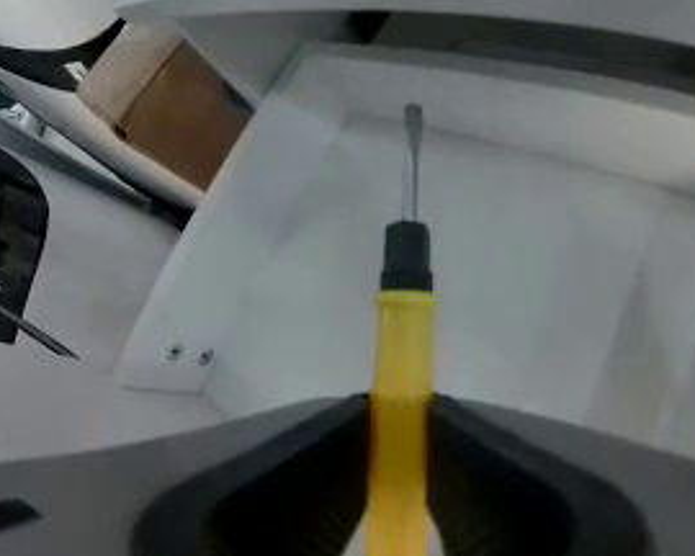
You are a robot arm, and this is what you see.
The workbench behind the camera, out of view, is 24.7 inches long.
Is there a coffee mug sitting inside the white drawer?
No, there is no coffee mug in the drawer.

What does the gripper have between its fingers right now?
A yellow-handled screwdriver

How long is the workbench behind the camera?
The workbench behind the camera is 24.7 inches long.

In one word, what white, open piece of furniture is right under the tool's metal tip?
Drawer

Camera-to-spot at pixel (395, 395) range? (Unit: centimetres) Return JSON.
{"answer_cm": 11.0}

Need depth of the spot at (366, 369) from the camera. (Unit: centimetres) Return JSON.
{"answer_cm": 27.3}

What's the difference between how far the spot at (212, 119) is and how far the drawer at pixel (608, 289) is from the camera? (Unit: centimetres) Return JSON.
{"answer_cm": 15.8}

